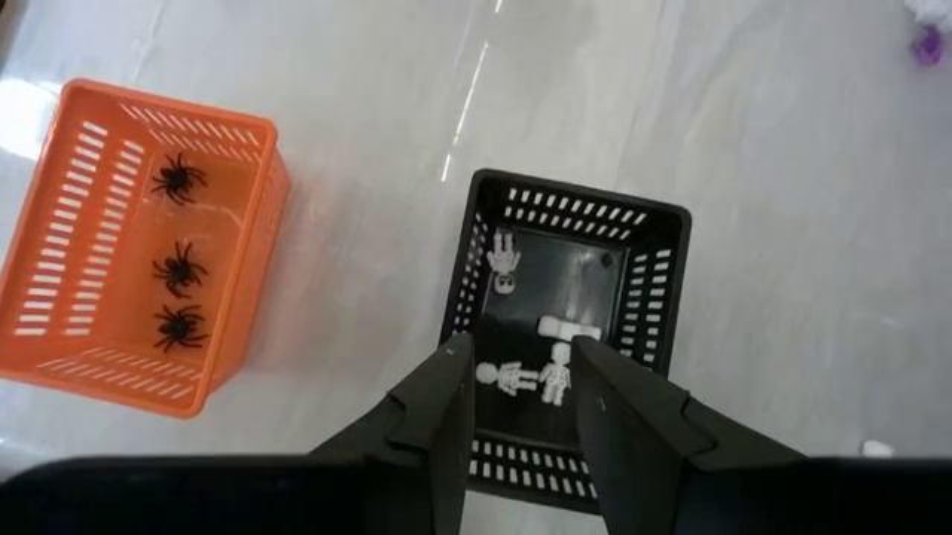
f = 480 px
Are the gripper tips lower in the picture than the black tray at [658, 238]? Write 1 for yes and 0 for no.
1
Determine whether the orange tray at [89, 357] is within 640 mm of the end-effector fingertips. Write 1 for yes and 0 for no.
1
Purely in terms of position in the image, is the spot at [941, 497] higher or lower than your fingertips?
lower
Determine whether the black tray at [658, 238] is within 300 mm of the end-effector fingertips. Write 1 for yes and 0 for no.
1
